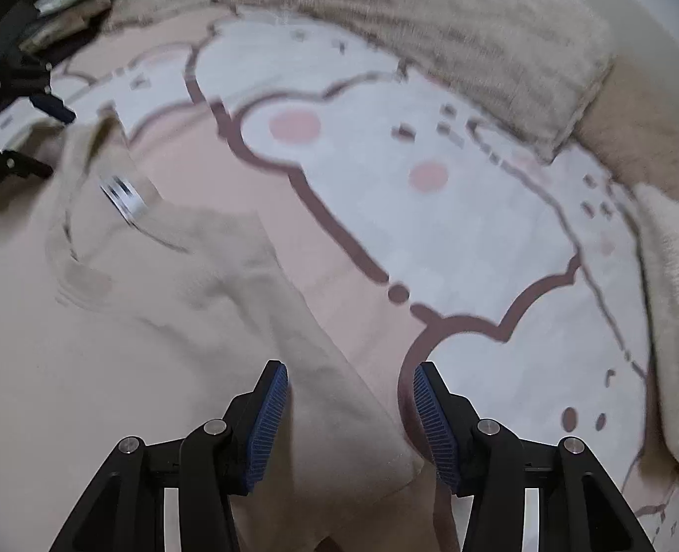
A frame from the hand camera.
<question>What's the camera's distance to the point at <571, 191>?</question>
<answer>271 mm</answer>
<question>Of the point at <218, 79> and the point at <426, 223>, which sits deeper in the scene?</question>
<answer>the point at <218, 79></answer>
<question>Which is more close to camera, the point at <188, 78> or the point at <132, 118>?</question>
<answer>the point at <132, 118></answer>
<question>is the point at <131, 335> behind the point at <484, 454> depth-wise</question>
<answer>yes</answer>
